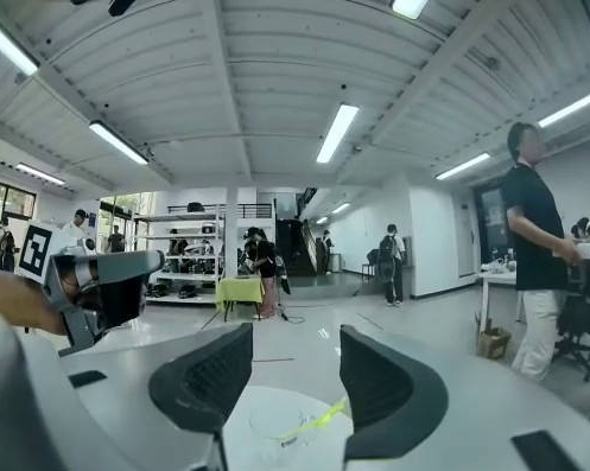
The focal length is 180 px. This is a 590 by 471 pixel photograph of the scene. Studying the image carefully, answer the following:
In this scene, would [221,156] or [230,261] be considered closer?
[221,156]

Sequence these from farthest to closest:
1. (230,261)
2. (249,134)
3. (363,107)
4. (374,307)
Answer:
(230,261) → (374,307) → (249,134) → (363,107)

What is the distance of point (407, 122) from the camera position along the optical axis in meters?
2.205

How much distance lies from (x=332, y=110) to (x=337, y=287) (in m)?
3.510

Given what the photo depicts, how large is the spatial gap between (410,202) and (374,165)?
42.83 inches

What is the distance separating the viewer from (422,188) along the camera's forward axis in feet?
11.226

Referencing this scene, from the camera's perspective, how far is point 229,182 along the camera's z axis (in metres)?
3.796

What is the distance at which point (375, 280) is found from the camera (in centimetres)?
412.6

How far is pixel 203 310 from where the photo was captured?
286.7cm

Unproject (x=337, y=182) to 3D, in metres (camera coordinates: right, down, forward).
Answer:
(1.006, -1.257, 4.059)

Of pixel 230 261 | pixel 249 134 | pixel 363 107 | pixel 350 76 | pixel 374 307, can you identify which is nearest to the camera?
pixel 350 76

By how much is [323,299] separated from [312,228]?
6.758 feet

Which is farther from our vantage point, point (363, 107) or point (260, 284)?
point (260, 284)

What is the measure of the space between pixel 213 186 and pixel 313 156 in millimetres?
2328

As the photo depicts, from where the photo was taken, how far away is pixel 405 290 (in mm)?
3422

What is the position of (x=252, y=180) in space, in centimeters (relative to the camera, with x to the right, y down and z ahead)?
(-96.9, -124.7, 391.4)

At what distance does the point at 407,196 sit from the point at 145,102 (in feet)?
15.565

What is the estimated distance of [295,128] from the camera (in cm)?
248.8

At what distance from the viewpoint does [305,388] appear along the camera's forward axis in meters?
1.149

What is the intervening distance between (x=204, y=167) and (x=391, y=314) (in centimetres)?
451.4

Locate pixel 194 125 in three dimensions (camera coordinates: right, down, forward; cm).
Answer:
(-146.1, -161.7, 215.8)

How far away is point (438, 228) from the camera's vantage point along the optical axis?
10.956 feet

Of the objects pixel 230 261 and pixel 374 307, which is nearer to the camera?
pixel 374 307
